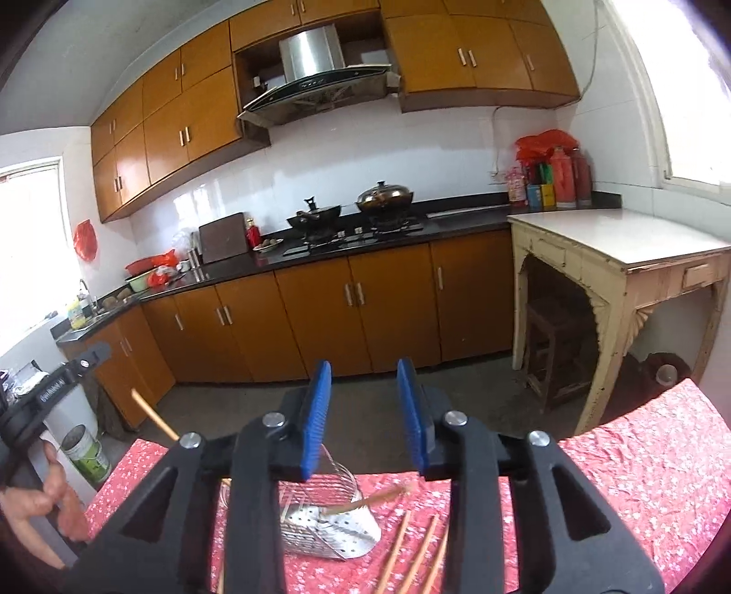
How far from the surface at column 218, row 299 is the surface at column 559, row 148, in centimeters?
207 cm
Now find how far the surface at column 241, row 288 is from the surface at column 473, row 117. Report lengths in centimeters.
169 cm
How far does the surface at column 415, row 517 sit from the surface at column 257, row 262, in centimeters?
138 cm
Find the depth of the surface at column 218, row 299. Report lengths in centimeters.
137 cm
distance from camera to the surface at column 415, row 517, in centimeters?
26 cm
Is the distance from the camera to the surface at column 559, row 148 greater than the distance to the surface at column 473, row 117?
no
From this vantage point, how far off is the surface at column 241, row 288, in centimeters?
134 cm
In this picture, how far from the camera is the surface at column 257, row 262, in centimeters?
140 cm
